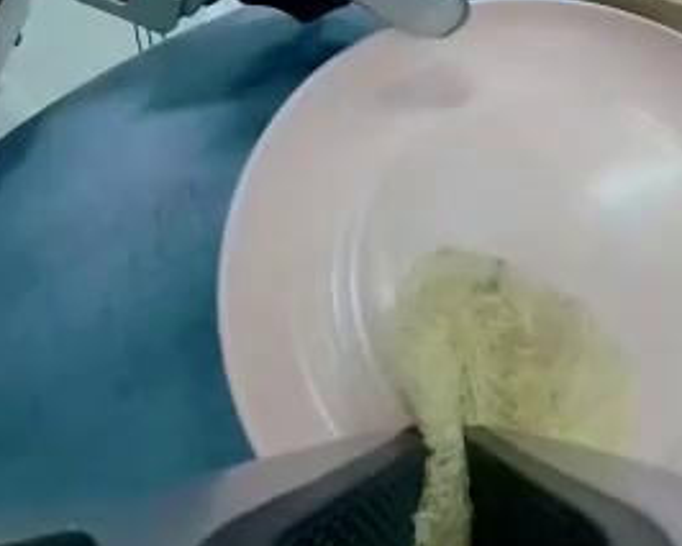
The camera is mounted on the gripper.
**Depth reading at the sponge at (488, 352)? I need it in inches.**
4.3 in

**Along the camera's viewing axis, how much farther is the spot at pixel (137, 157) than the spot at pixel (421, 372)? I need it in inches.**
3.3 in

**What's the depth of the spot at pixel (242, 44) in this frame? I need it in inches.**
8.4 in

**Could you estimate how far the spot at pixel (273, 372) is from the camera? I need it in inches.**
4.7 in

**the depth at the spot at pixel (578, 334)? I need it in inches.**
4.3 in

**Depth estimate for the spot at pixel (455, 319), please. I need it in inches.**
4.6 in

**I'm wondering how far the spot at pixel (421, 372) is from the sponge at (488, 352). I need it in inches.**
0.8 in

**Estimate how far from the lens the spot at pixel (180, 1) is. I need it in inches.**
5.9 in

